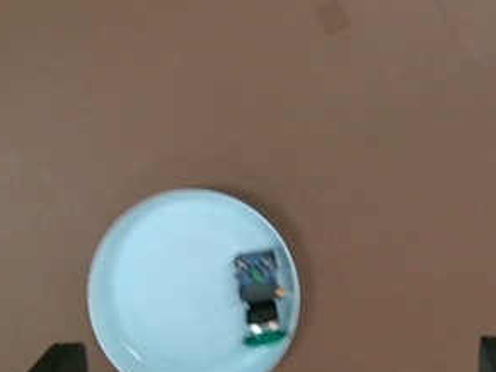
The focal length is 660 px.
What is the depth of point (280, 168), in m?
0.60
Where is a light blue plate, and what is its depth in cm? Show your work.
Pixel: (166, 311)
Edge pixels: (89, 296), (299, 296)
Span in the image = 299 - 89 = 210 px
Actual span ≈ 18.5 cm
Distance from the camera = focal length × actual span / span in the image = 660 × 18.5 / 210 = 58.1 cm
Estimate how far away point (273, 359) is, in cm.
57.4
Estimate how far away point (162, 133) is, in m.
0.60
